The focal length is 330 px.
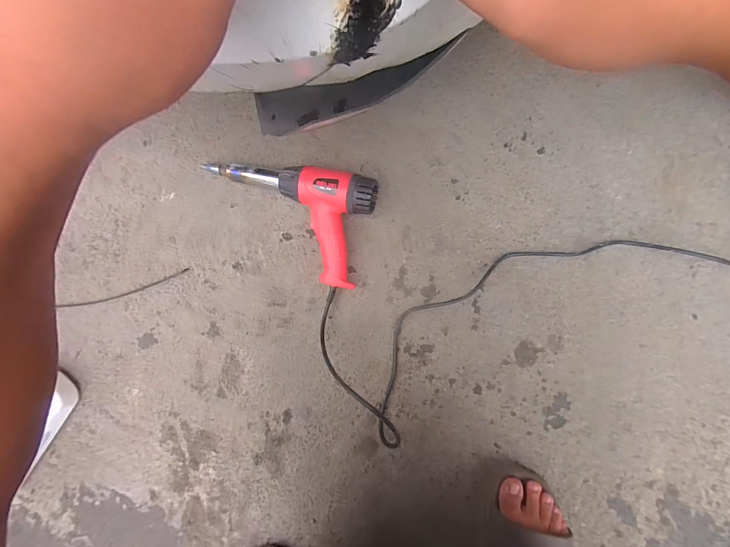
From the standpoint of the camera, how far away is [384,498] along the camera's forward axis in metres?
0.513

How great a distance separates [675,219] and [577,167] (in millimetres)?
181

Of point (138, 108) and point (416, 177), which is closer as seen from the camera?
point (138, 108)

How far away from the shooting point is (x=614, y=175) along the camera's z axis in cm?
54.8

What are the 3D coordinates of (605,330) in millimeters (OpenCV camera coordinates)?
(383, 90, 523)

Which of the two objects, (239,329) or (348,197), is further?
(239,329)

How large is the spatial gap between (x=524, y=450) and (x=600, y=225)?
38.0 cm

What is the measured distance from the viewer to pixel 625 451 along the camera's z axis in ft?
1.649

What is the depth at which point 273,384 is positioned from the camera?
54.2 cm

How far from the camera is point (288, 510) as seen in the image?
1.700 feet

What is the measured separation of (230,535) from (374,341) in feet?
1.232

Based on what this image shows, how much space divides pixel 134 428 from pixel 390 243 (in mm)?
529

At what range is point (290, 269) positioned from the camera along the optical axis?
0.563 metres

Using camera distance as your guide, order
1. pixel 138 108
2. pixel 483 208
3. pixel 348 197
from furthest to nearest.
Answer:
pixel 483 208
pixel 348 197
pixel 138 108

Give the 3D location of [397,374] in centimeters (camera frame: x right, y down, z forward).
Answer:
(5.3, 16.2, 52.7)

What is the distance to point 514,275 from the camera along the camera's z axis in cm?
53.7

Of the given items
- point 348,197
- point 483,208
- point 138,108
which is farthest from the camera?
point 483,208

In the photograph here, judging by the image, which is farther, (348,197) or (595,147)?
(595,147)

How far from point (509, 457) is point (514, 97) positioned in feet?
1.939

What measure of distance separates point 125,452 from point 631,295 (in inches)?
34.32

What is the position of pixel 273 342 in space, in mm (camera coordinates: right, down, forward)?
(-153, 115, 550)

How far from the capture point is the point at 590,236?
1.767 feet

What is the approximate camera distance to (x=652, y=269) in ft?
1.755
